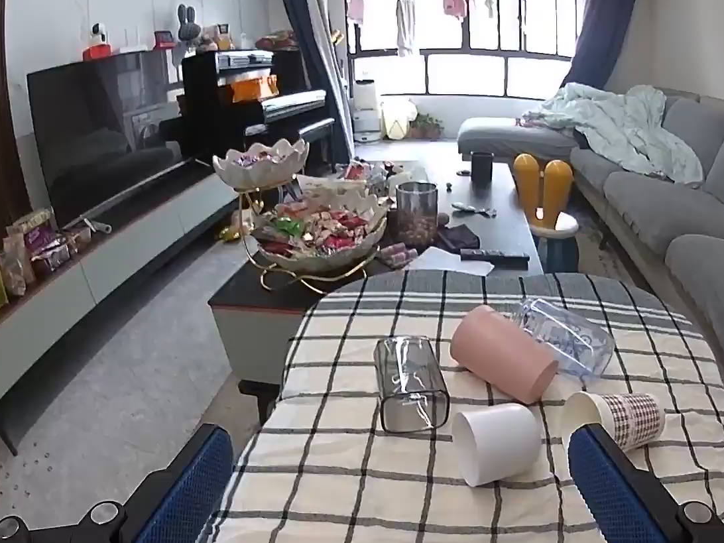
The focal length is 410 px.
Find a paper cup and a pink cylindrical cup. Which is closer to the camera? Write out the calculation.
Paper cup: at (495, 440), depth ≈ 31.4 cm
Pink cylindrical cup: at (488, 344), depth ≈ 42.5 cm
Depths: 31.4 < 42.5
Closer to the camera: paper cup
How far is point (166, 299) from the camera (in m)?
1.62
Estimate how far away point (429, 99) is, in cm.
431.7
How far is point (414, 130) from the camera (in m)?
4.51
